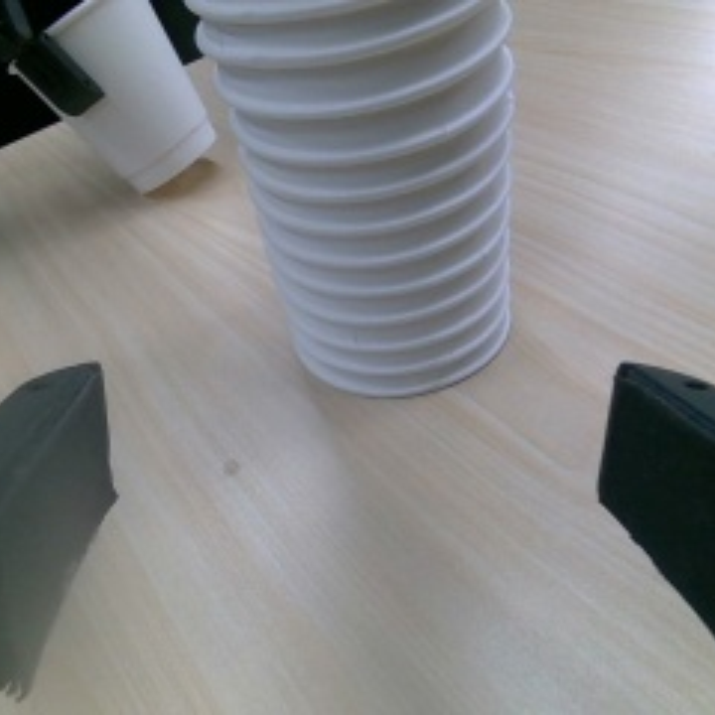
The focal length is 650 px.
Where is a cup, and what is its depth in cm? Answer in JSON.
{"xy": [147, 126], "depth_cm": 35.0}
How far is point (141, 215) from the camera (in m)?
0.378
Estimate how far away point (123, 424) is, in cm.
25.6
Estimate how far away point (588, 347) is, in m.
0.232
